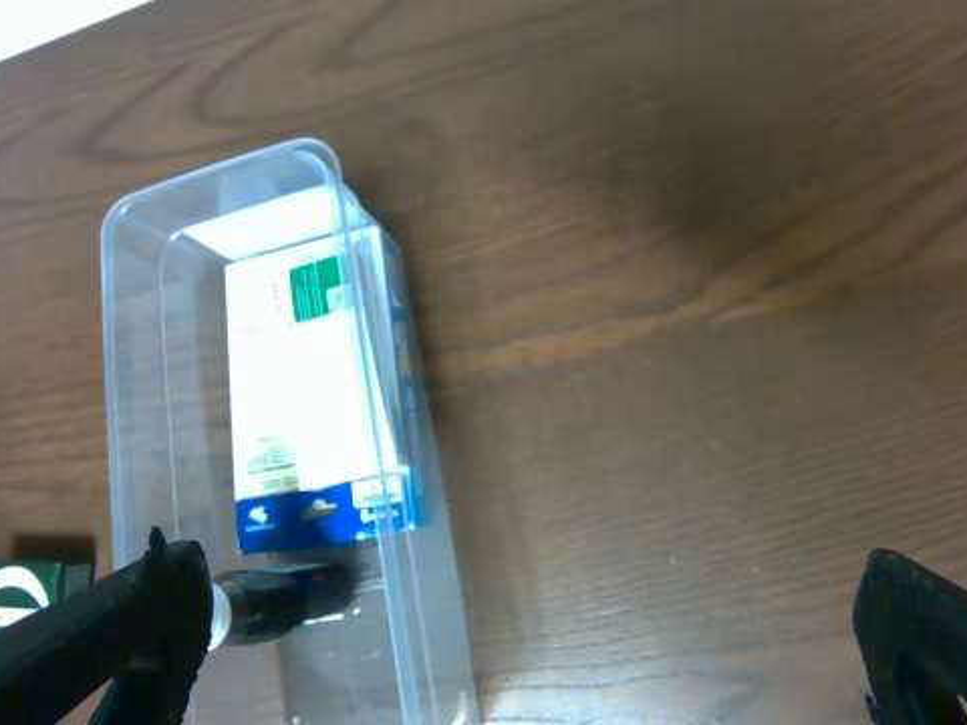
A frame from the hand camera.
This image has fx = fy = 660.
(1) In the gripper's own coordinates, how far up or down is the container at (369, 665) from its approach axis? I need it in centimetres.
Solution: 22.9 centimetres down
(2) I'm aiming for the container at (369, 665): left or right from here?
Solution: Left
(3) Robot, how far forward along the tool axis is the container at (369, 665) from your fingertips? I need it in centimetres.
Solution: About 18.2 centimetres
